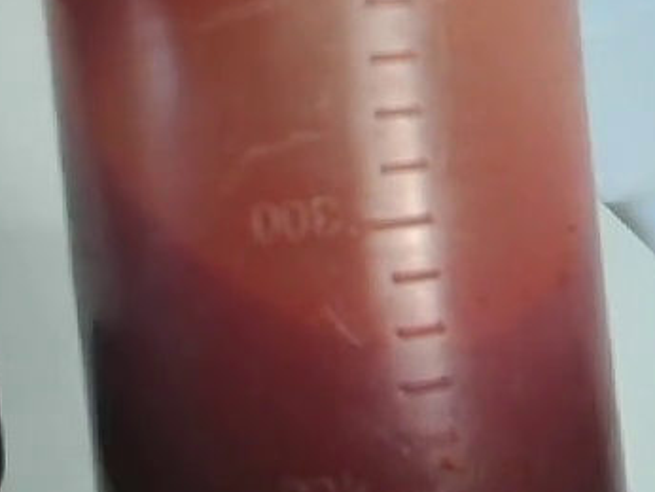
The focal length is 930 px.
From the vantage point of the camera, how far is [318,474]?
0.079m

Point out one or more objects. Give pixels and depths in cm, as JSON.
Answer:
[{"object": "bottle", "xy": [337, 252], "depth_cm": 7.8}]

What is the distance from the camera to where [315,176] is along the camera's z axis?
0.078 m

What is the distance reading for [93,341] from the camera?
91mm

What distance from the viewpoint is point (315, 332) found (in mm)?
78

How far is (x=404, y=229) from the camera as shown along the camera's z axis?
0.079 meters

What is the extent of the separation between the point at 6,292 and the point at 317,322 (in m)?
0.326

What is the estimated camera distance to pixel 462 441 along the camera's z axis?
8.1 cm

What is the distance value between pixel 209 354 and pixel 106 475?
0.064 ft

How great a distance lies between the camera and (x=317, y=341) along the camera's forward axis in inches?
3.09

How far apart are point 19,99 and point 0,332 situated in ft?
0.535

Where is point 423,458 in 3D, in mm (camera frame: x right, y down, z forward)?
(8, 18, 80)

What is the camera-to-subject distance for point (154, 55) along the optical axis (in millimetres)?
80

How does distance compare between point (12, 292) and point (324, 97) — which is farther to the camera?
point (12, 292)

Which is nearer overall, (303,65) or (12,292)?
(303,65)

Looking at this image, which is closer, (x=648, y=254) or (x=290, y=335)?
(x=290, y=335)

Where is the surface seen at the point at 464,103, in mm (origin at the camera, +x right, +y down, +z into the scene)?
(12, -13, 81)

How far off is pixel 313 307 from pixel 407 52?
2.3cm
